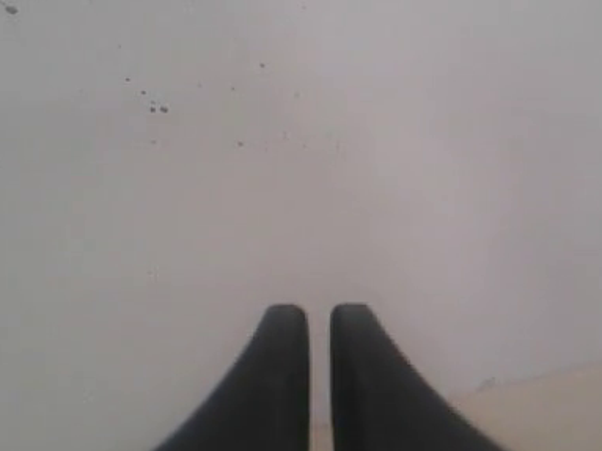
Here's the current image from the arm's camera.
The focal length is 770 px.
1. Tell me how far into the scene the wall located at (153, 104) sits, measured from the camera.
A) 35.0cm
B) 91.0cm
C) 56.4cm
C) 56.4cm
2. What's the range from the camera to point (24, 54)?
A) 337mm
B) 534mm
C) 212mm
B) 534mm
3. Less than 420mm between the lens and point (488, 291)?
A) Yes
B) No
B) No
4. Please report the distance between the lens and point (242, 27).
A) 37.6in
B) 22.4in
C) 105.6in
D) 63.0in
B) 22.4in
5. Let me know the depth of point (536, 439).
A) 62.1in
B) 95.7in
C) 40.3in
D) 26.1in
D) 26.1in
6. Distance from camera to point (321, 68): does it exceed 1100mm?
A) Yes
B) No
B) No
